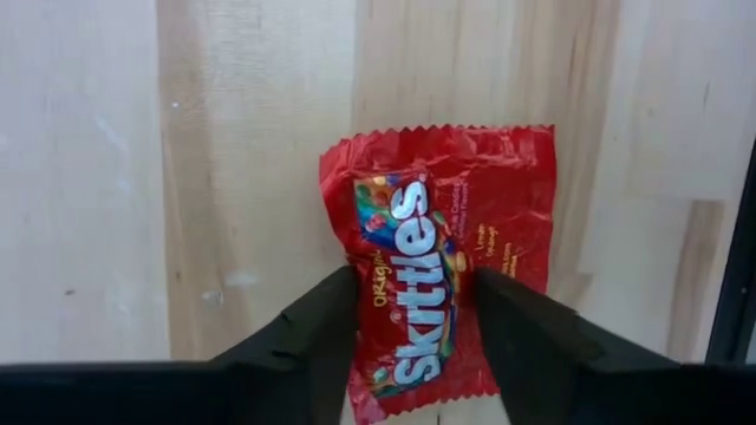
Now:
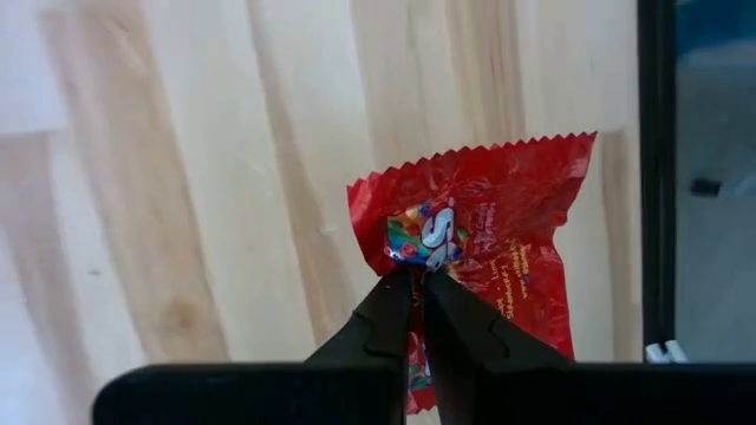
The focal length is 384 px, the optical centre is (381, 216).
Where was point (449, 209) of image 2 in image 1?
moved
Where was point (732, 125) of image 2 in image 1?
out of view
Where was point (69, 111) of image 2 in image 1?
out of view
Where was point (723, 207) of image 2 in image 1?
out of view
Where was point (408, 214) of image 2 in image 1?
moved
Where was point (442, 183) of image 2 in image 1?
moved
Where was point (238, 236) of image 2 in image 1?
[28, 260]
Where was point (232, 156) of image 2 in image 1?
[38, 70]
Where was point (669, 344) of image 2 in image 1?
out of view
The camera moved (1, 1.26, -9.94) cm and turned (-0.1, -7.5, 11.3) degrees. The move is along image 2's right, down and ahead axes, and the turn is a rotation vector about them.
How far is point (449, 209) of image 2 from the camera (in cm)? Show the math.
In image 1: it moved, so can't triangulate
Depth by eye ≈ 9.8 cm
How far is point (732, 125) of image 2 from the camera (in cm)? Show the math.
In image 1: out of view, so can't triangulate
Depth by eye ≈ 20.6 cm
